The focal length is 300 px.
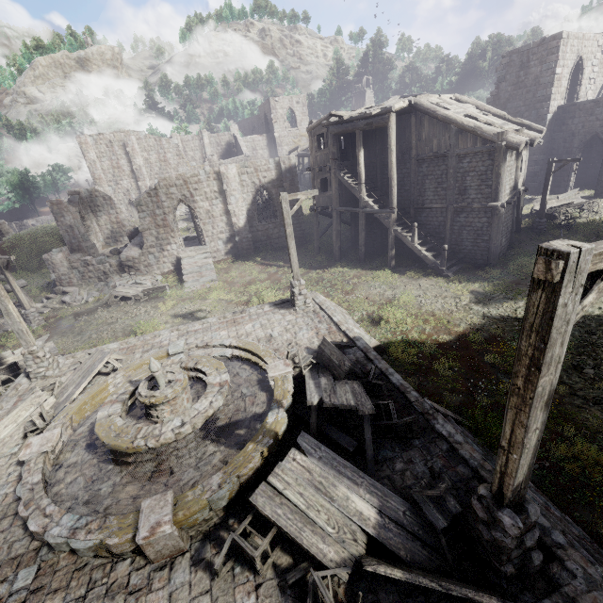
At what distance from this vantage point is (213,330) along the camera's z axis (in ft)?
41.1

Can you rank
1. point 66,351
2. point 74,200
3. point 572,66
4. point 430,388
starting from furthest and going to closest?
1. point 74,200
2. point 572,66
3. point 66,351
4. point 430,388

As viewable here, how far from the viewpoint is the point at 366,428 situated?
20.9 feet

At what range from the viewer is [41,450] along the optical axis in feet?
22.3

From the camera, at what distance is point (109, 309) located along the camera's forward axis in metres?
20.5

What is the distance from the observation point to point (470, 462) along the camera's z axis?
5867mm

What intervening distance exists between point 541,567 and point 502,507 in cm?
140

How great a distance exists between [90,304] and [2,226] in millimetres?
34111

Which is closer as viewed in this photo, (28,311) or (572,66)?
(28,311)

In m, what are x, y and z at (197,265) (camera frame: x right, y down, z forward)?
(-8.38, -2.92, 24.27)

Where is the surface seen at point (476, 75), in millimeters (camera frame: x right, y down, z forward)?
(34654, -44743, 59781)

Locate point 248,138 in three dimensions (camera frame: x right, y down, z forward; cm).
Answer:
(-817, -2508, 4625)

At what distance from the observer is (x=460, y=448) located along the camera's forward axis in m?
6.14

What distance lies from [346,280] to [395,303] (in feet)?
15.3

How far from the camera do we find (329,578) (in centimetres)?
431

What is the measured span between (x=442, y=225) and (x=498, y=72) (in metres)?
17.5

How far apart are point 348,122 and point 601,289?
63.7 feet

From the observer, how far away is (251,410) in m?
7.37

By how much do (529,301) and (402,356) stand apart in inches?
344

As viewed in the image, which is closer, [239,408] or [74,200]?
[239,408]

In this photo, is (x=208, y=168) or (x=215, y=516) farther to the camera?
(x=208, y=168)

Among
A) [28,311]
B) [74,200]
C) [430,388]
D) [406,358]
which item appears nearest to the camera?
[430,388]

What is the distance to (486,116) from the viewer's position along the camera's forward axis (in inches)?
717
